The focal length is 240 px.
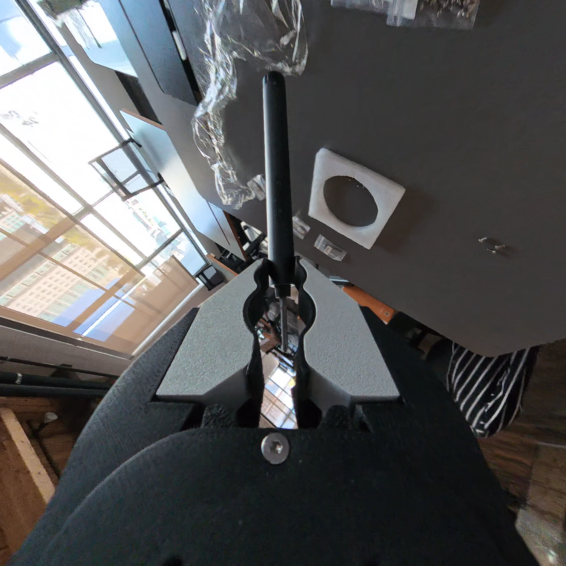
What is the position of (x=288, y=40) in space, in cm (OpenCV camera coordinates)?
(0.6, -23.4, 22.9)

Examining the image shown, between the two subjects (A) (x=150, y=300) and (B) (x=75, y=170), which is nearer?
(B) (x=75, y=170)

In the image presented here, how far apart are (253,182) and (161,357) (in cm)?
43.6

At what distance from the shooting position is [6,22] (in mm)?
1947

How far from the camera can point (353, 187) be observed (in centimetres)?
31.8

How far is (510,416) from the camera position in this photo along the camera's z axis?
3.224ft

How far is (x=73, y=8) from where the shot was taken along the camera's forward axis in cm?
104.5

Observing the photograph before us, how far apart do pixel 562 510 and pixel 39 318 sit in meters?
6.134

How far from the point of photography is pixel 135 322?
4314mm

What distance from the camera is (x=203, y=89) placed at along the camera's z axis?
35.1cm

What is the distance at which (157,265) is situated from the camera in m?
4.292

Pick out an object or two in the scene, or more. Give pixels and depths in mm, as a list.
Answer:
- black pen-shaped driver (276, 172): 151 mm
- striped sleeve (489, 389): 1038 mm
- dark table (443, 128): 209 mm

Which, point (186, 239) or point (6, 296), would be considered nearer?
point (6, 296)

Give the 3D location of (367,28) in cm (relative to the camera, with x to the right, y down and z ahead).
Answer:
(6.8, -20.4, 19.1)

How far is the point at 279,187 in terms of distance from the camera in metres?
0.149

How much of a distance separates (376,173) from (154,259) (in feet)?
15.108

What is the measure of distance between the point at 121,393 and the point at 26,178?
3.734 metres
